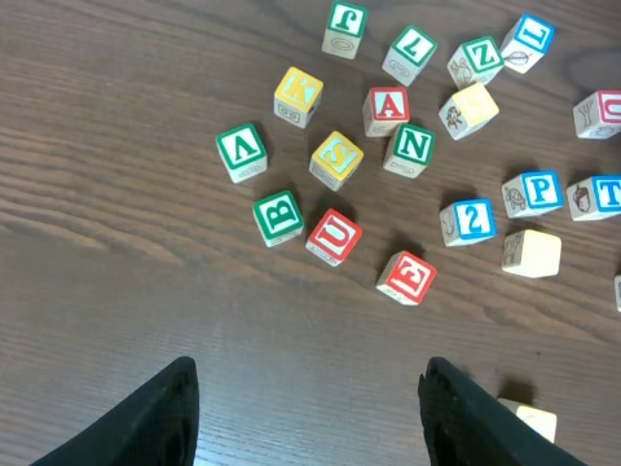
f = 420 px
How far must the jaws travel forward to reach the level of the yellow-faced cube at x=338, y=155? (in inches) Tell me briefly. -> 9.5in along the approach axis.
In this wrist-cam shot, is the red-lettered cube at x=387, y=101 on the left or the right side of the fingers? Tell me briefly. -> Confirmed: right.
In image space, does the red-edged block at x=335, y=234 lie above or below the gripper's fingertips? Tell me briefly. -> The red-edged block at x=335, y=234 appears above the gripper's fingertips in the photo.
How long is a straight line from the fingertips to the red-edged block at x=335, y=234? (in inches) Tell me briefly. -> I estimate 8.5in.
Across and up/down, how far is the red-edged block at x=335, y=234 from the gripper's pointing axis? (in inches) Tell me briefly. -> Go 0.9in to the right and 2.5in down.
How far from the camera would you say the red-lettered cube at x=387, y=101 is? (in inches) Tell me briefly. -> Around 13.1in.
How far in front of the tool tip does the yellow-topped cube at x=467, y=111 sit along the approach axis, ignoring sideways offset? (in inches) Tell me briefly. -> Approx. 10.8in.
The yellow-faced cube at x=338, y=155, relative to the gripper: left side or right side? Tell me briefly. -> For the yellow-faced cube at x=338, y=155, it's right.
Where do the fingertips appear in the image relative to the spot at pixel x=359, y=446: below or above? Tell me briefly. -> In the image, the fingertips are above the spot at pixel x=359, y=446.
